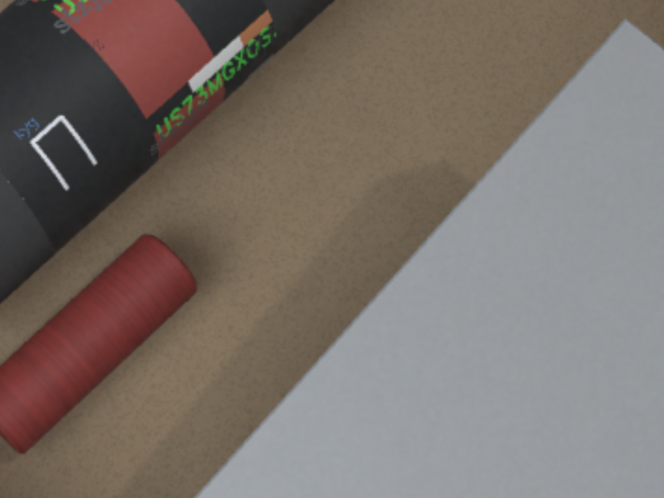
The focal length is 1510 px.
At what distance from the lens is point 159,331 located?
0.547 metres

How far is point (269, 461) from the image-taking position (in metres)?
0.441

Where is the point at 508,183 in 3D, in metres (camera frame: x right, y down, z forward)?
(0.051, -0.019, 0.452)

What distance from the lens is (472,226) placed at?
45.0 centimetres

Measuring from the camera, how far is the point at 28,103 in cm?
48.9

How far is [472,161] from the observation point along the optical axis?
581 mm

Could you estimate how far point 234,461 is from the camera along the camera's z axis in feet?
1.448

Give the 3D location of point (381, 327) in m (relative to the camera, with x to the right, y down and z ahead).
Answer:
(0.014, 0.023, 0.446)

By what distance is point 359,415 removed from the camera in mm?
443

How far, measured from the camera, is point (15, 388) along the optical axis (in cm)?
50.5

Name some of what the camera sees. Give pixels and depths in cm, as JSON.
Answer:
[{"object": "cylinder", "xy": [84, 342], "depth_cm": 51.3}]
